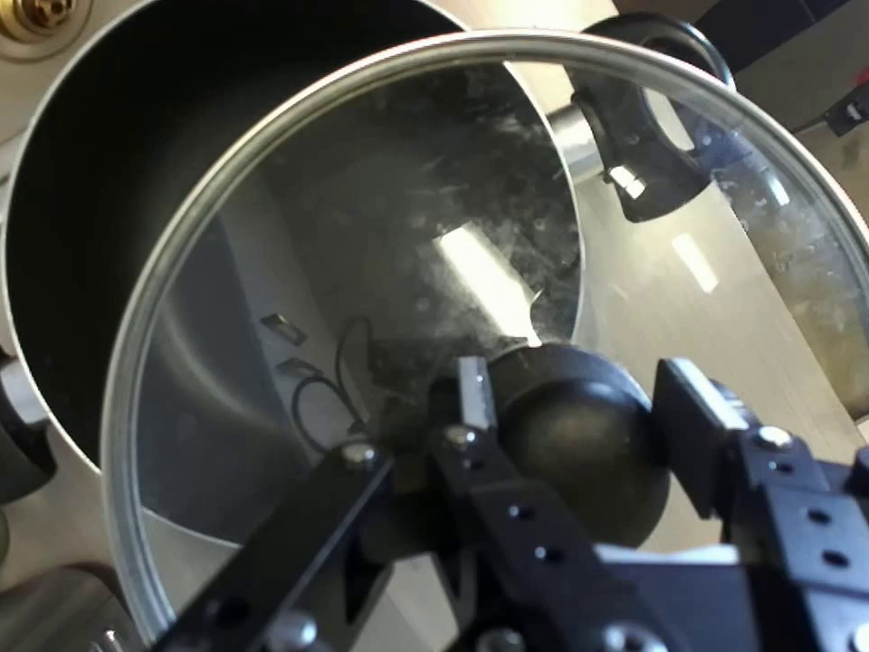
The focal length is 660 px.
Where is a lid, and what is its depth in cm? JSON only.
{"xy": [458, 209], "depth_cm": 22.1}
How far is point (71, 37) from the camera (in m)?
0.538
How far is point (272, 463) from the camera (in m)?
0.215
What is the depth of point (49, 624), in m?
0.343
